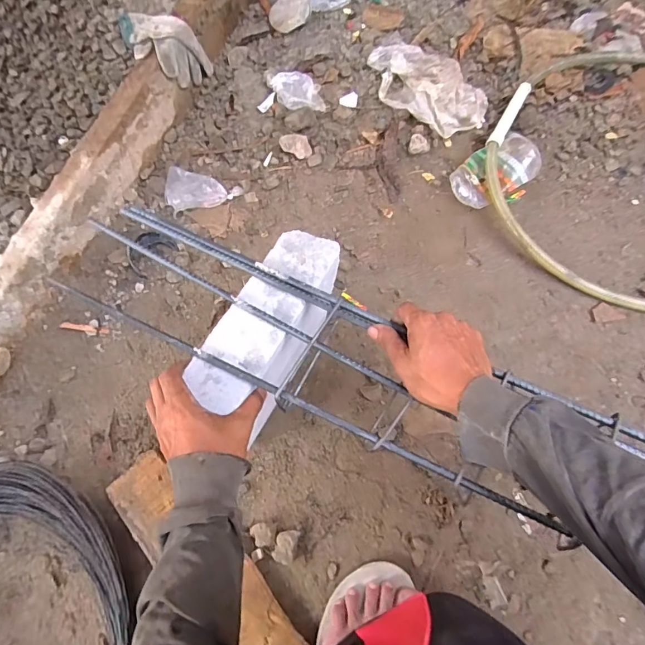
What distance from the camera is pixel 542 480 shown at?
328 millimetres

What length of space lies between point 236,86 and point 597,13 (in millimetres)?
837

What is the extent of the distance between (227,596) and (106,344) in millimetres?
478

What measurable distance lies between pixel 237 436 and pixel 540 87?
93.9cm

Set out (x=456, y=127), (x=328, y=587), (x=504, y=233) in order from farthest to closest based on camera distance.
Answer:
1. (x=456, y=127)
2. (x=504, y=233)
3. (x=328, y=587)

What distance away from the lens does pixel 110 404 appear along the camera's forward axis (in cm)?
67.3

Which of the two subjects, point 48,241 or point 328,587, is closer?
point 328,587

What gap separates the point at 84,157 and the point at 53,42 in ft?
1.12

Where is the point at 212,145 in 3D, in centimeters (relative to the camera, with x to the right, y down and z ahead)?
(-22.0, -35.4, 85.4)

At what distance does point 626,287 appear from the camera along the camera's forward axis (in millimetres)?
738

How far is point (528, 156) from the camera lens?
0.78 metres

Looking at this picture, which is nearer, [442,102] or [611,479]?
[611,479]

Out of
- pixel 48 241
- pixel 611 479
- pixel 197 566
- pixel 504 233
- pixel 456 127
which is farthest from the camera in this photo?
pixel 456 127

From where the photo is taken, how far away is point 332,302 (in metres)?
0.50

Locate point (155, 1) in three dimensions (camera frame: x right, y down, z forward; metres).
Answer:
(-0.341, -0.655, 0.876)

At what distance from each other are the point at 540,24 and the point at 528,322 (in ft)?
2.48

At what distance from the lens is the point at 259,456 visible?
2.088 ft

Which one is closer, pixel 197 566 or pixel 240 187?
pixel 197 566

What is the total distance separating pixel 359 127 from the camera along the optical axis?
876 millimetres

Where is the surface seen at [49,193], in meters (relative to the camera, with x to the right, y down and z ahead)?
(-0.439, -0.207, 0.692)

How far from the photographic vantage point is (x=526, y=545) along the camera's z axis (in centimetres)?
58.5

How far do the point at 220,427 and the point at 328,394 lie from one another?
0.28 meters

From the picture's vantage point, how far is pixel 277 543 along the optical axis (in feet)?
1.92
